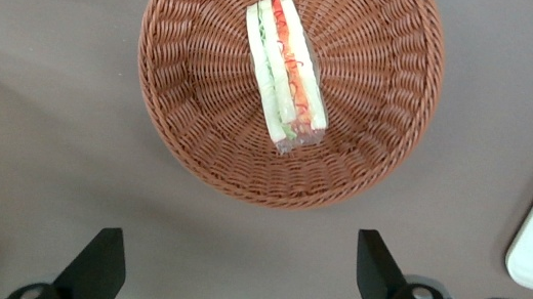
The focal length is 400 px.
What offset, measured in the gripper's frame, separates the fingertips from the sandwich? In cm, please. right 2.4, up 5.1 and forward 18.5
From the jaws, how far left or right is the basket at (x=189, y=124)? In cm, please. left 7.7
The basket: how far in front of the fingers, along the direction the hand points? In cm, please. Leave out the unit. 26.7
